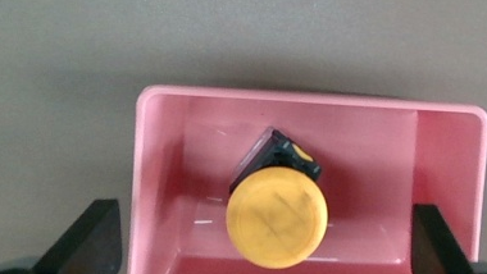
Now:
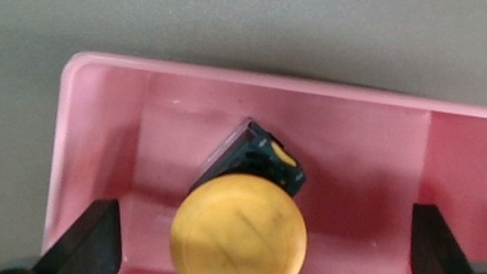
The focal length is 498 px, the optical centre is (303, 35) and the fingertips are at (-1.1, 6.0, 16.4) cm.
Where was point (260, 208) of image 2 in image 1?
[292, 190]
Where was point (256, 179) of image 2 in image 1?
[287, 170]
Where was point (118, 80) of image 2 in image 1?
[168, 104]
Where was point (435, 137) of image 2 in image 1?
[421, 131]
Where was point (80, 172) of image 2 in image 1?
[150, 176]
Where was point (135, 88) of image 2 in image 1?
[179, 110]
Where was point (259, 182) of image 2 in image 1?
[289, 172]
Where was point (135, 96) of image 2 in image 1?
[180, 116]
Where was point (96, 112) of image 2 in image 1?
[157, 130]
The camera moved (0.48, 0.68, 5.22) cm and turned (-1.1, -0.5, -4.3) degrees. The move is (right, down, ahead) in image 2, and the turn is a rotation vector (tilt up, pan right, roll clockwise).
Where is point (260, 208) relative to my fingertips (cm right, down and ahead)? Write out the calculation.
Same point in image 1: (292, 190)
Lens distortion: small
With the camera's turn undone = (292, 190) rotated by (1.1, 0.5, 4.3) degrees = (285, 178)
Shift in y = 178 - 208 = -30 px
Pixels from centre = 178 - 35 = 143 px
Depth = (focal length × move down - pixels from centre × move ahead) / shift = (498 × 0.68 - 143 × 5.22) / (-30) = (338.64 - 746.46) / (-30) = -407.82 / (-30) = 13.6 cm
Right of the camera = (x - centre x) × depth / focal length = (260 - 303) × 13.6 / 498 = -1.2 cm
Down from the camera = (y - centre y) × depth / focal length = (208 - 35) × 13.6 / 498 = 4.7 cm
Offset = (right, down, depth) - fingertips = (-1.2, 4.7, 13.6) - (-1.1, 6.0, 16.4) = (-0.1, -1.3, -2.8) cm
Between the fingers? maybe
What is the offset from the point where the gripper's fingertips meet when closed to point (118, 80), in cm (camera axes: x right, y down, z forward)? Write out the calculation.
Same point in image 1: (168, 104)
Lens distortion: small
With the camera's turn undone = (168, 104) rotated by (1.1, 0.5, 4.3) degrees = (169, 84)
Shift in x = 169 - 118 = 51 px
Pixels from centre = 169 - 303 = -134 px
Depth = (focal length × move right - pixels from centre × move ahead) / shift = (498 × 0.48 - (-134) × 5.22) / 51 = (239.04 - (-699.48)) / 51 = 938.52 / 51 = 18.4 cm
Right of the camera = (x - centre x) × depth / focal length = (118 - 303) × 18.4 / 498 = -6.8 cm
Down from the camera = (y - centre y) × depth / focal length = (80 - 35) × 18.4 / 498 = 1.7 cm
Offset = (right, down, depth) - fingertips = (-6.8, 1.7, 18.4) - (-1.1, 6.0, 16.4) = (-5.7, -4.3, 2.0) cm
Between the fingers? no
